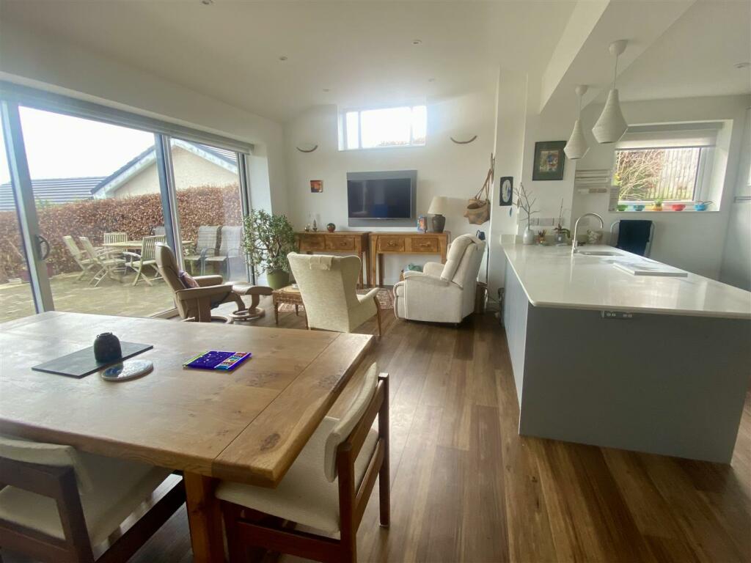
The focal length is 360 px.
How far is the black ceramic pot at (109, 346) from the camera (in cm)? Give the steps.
Edge pixels: (107, 332), (107, 365)
Real span ≈ 11.7 cm
Span in pixels = 365 - 332 = 33 px
Depth = focal length × real span / span in pixels = 360 × 11.7 / 33 = 127.6 cm
